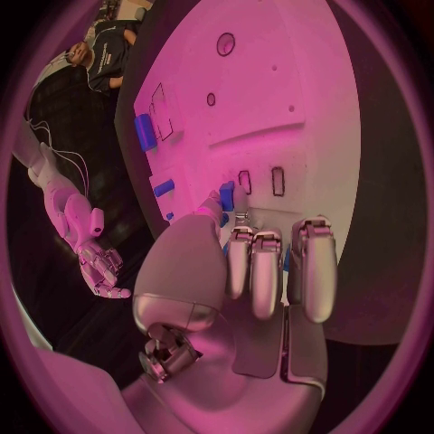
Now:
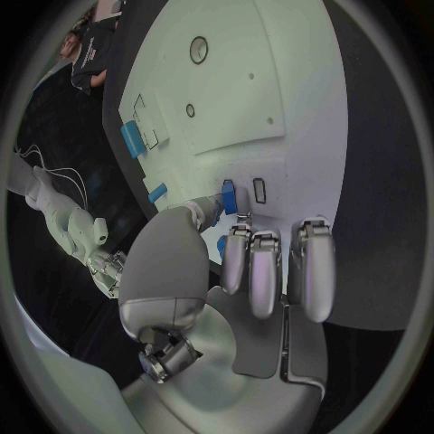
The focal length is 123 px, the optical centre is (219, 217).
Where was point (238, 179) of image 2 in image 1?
[255, 169]
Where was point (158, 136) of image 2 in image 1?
[173, 126]
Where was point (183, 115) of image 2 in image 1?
[202, 104]
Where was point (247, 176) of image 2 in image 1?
[265, 166]
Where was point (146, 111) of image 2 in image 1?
[163, 102]
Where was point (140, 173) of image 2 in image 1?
[147, 171]
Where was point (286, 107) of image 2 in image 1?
[305, 98]
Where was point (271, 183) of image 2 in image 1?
[291, 173]
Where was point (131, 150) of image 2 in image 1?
[142, 142]
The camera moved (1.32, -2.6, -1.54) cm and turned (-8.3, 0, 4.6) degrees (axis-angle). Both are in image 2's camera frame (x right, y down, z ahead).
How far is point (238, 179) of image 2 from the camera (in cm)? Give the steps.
Match in image 1: (255, 169)
Lens distortion: too large to triangulate
Depth by eye ≈ 12.7 cm
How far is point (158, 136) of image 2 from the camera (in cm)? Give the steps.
Match in image 1: (173, 126)
Lens distortion: too large to triangulate
Depth by eye ≈ 14.6 cm
